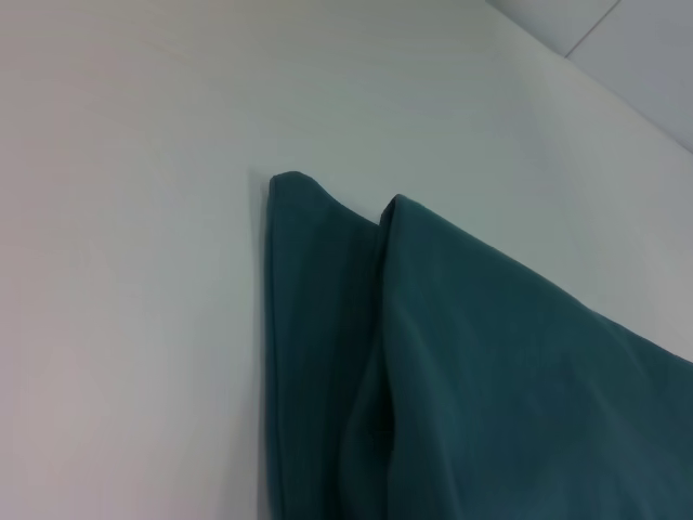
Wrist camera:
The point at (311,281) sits 292 mm from the camera.
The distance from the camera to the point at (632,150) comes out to 859 mm.
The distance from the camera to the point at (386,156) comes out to 418 mm.
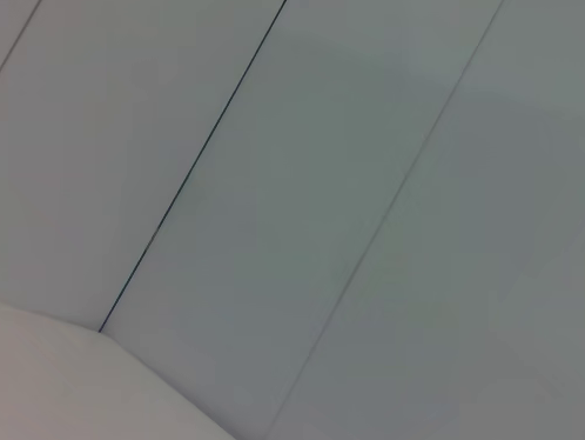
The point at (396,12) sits 1191 mm from the camera.
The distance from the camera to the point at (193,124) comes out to 1255 mm.
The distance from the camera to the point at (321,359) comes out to 1034 mm.
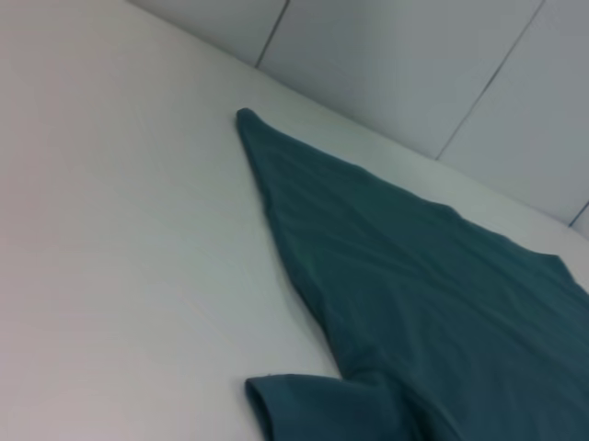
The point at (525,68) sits 1037 mm from the camera.
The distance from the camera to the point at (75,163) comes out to 372 mm.
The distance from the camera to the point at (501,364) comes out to 431 mm.
